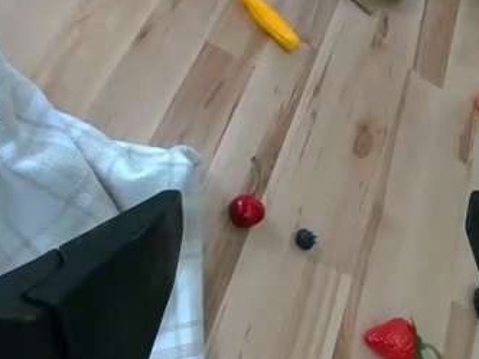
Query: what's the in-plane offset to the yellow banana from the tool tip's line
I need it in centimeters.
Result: left: 3.5, up: 1.8
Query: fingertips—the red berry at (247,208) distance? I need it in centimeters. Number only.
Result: 20.7
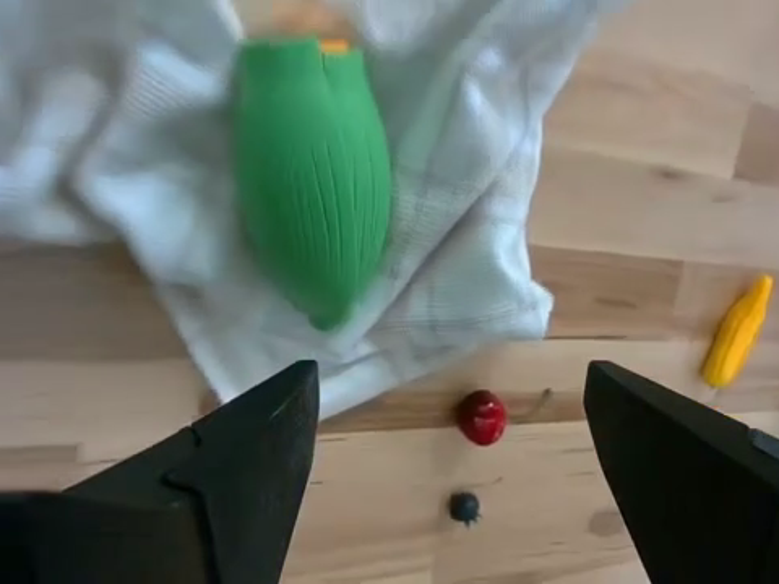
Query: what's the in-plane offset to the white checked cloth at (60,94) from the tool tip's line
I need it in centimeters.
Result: left: 10.3, up: 5.9
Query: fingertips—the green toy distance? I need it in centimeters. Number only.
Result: 8.2
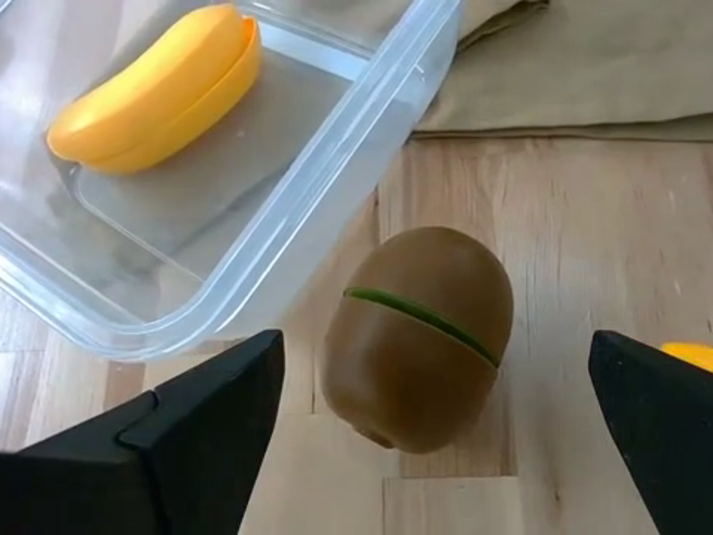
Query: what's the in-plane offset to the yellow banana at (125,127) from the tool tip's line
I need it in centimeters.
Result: left: 11.7, up: 4.5
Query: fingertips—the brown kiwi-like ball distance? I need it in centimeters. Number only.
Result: 1.8
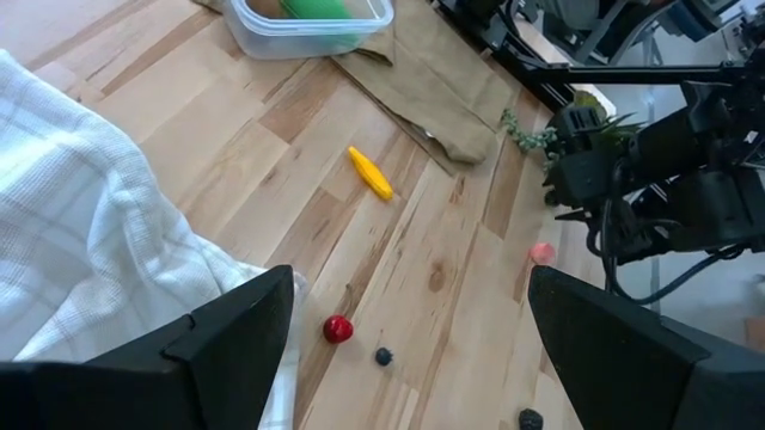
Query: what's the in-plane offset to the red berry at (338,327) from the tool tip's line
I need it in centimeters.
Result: left: 4.8, down: 13.4
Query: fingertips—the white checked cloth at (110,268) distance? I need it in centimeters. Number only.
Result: 21.2
